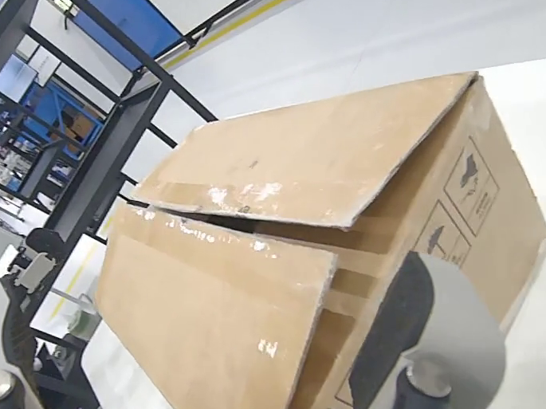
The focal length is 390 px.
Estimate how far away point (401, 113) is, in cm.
20.5
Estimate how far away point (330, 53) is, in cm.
193.6
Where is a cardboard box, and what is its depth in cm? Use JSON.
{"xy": [242, 291], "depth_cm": 21.6}
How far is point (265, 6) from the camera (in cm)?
298.6
